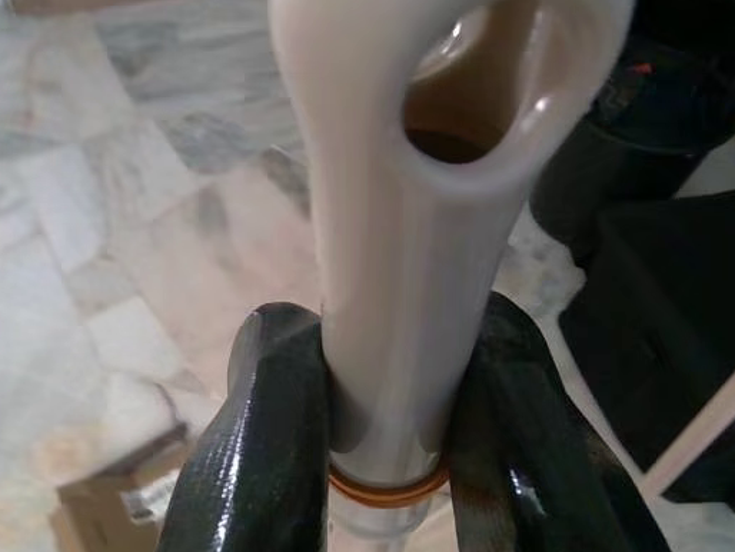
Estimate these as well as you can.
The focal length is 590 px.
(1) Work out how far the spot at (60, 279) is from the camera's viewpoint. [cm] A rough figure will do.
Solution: Roughly 102 cm.
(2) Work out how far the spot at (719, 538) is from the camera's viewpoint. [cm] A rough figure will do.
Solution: Roughly 84 cm.
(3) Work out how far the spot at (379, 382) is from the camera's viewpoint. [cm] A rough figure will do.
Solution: Roughly 8 cm.
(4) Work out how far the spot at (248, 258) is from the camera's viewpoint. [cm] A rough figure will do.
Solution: Roughly 106 cm.
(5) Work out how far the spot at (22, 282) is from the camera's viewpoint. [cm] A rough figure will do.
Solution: Roughly 101 cm.
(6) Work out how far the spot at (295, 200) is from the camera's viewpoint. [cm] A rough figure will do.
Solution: Roughly 114 cm.
